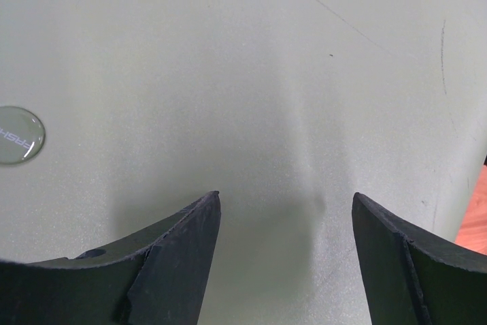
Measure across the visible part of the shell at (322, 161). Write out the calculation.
Actual size: about 27.3 cm
Edge pixels: (29, 161), (482, 161)
Apparent size = 482 - 29 = 453 px
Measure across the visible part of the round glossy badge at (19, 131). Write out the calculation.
Actual size: about 2.6 cm
Edge pixels: (19, 107), (19, 163)
Apparent size = 163 - 107 = 56 px
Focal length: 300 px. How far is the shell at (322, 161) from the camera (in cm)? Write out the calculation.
Depth = focal length * actual size / apparent size = 300 * 27.3 / 453 = 18.1 cm
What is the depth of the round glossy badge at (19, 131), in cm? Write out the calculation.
Depth = focal length * actual size / apparent size = 300 * 2.6 / 56 = 13.9 cm
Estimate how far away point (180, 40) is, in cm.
16.2
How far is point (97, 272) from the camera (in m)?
0.053
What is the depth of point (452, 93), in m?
0.206
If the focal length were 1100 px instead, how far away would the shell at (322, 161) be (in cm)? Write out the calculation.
Depth = focal length * actual size / apparent size = 1100 * 27.3 / 453 = 66.3 cm
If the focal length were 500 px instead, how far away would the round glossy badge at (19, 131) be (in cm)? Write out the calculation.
Depth = focal length * actual size / apparent size = 500 * 2.6 / 56 = 23.2 cm
